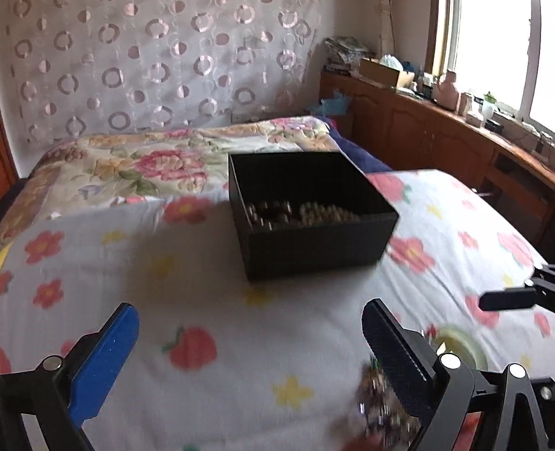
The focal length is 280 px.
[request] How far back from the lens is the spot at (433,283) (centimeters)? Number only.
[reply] 23.3
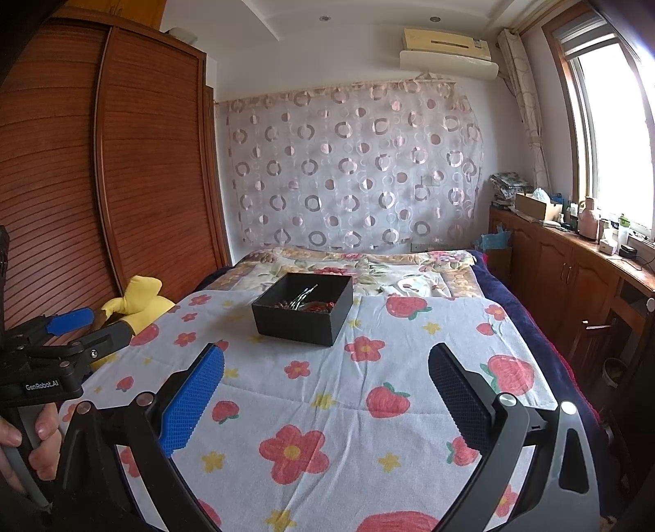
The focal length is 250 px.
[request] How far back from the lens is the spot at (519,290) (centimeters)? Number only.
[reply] 139.9
